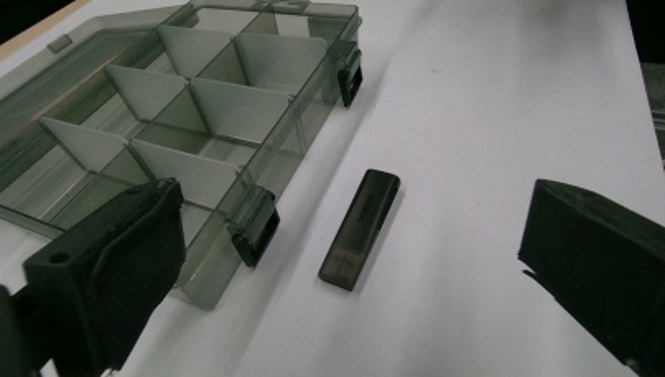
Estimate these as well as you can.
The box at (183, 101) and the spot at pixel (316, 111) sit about 0.073m from each other.
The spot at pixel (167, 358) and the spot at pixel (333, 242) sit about 0.083m from each other.
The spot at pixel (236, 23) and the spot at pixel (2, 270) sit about 0.208m from each other.
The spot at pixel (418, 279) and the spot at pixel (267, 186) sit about 0.080m from each other.
